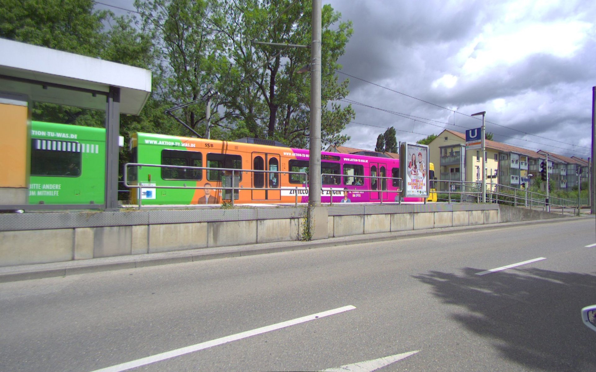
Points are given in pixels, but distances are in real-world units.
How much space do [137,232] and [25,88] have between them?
12.0ft

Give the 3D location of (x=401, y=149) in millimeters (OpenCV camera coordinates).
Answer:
(3509, -1303, 10633)

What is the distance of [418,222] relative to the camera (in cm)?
1093

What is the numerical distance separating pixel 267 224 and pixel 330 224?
203 cm

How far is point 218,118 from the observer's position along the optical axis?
31.7 meters

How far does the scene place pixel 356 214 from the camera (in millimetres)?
9319

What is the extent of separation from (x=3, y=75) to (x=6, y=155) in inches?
49.7

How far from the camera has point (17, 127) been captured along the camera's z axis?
5.19 meters

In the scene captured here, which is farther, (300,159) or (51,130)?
(300,159)

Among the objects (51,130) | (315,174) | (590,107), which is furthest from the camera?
(590,107)

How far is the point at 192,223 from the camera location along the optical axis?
21.6 ft

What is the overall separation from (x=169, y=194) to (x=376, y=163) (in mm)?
11303

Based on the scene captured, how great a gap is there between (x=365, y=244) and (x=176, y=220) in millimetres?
4720

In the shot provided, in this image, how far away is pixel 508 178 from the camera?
5185 centimetres

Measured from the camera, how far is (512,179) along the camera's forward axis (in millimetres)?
52452

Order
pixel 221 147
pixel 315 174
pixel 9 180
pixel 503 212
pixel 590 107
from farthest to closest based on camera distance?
pixel 590 107 > pixel 503 212 > pixel 221 147 > pixel 315 174 > pixel 9 180

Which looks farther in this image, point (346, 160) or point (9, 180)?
point (346, 160)

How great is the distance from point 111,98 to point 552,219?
64.2ft

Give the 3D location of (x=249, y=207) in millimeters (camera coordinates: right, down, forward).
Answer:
(-1228, 455, 7337)

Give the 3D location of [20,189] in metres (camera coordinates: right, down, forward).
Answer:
(-4.81, 0.02, 5.25)

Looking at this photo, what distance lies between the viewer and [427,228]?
34.2 feet

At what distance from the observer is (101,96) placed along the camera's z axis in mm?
6587

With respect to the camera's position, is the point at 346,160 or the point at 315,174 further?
the point at 346,160
